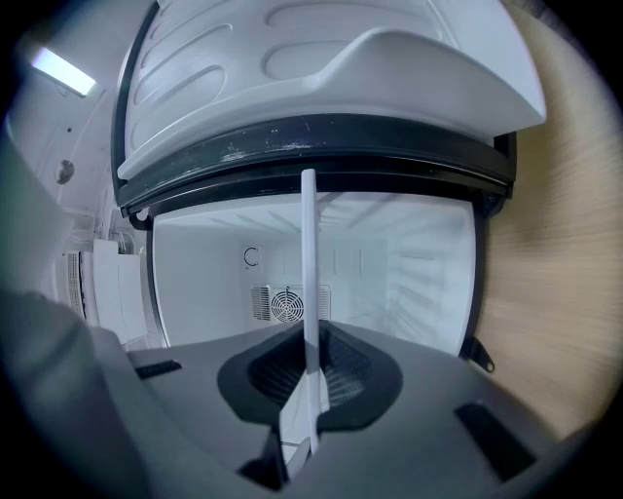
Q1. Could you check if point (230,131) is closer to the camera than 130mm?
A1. yes

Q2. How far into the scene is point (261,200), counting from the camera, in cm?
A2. about 13.1cm

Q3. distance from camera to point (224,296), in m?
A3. about 0.291m

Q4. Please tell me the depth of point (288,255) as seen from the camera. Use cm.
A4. about 34.3cm

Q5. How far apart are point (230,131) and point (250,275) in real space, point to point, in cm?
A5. about 33.1cm

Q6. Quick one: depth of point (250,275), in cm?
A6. about 35.2cm

